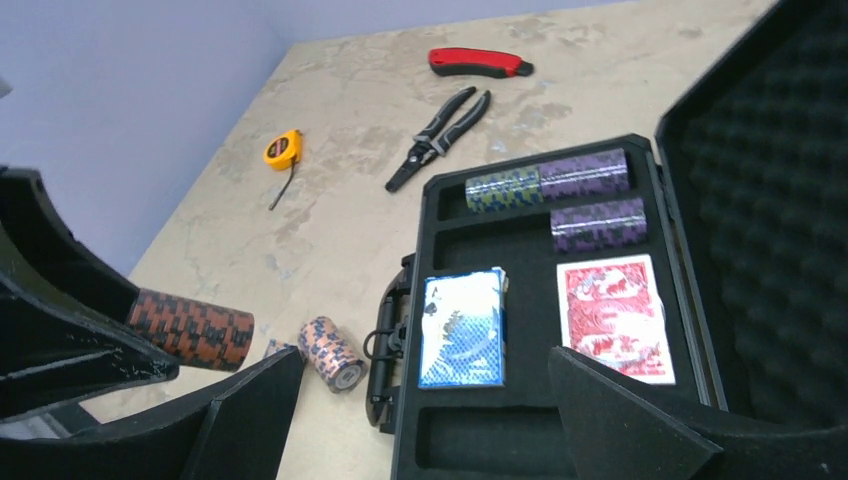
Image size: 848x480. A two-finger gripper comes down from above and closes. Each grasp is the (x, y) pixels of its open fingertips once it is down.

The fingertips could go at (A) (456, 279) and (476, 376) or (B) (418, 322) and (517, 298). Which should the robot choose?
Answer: B

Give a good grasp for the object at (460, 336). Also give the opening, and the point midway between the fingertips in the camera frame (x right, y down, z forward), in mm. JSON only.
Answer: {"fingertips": [[418, 322], [518, 326]], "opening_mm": 84, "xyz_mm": [27, 62, 339]}

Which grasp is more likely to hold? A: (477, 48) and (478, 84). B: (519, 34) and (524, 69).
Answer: A

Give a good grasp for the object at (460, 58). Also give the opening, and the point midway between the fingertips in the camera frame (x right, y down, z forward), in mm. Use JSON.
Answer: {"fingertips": [[457, 85], [484, 47]], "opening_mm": 73, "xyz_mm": [54, -242, 586]}

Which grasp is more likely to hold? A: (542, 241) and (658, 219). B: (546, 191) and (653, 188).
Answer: A

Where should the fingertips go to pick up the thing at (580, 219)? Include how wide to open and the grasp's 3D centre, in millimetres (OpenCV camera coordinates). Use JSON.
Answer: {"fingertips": [[545, 231], [657, 221]], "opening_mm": 82, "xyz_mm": [129, -14, 334]}

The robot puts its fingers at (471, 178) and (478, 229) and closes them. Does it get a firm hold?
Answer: No

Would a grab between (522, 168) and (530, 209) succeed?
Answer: Yes

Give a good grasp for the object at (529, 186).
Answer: [[537, 214], [541, 159]]

